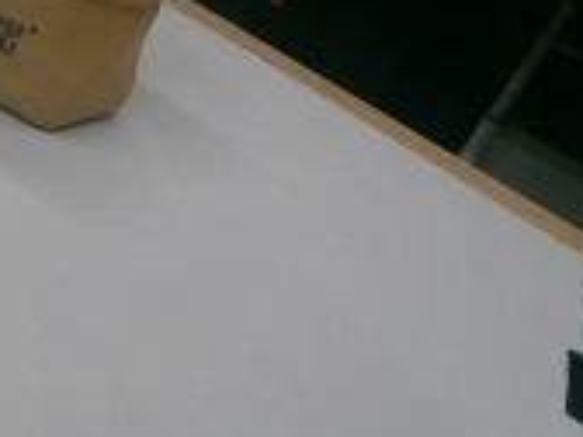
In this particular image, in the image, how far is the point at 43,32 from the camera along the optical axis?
0.893 ft

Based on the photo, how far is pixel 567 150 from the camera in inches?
66.87

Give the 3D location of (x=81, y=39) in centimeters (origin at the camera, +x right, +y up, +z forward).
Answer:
(-8.0, 6.8, 27.9)

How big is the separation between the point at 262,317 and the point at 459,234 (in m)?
0.161

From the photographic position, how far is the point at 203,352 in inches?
8.91

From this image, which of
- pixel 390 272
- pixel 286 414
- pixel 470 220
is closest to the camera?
pixel 286 414

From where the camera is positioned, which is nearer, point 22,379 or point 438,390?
point 22,379

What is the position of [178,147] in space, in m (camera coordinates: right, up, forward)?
(-0.051, 0.032, 0.333)

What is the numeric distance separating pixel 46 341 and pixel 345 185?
0.202 m

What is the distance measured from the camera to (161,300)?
0.239m

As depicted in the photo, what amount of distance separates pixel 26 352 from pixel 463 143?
162.4 cm

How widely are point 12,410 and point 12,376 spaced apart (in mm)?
11

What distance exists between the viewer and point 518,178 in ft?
5.720

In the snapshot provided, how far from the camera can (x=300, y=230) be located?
316 millimetres

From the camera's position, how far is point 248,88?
43.1 centimetres

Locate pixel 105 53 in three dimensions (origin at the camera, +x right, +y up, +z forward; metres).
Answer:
(-0.073, 0.064, 0.289)

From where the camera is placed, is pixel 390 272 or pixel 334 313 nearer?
pixel 334 313

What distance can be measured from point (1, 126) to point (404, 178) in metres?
0.217

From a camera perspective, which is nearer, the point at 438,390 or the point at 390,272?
the point at 438,390

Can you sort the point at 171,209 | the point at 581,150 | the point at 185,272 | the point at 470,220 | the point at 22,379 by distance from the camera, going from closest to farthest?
the point at 22,379 → the point at 185,272 → the point at 171,209 → the point at 470,220 → the point at 581,150

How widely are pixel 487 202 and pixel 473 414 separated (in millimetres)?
197

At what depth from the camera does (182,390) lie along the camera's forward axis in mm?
210

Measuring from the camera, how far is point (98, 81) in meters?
0.294
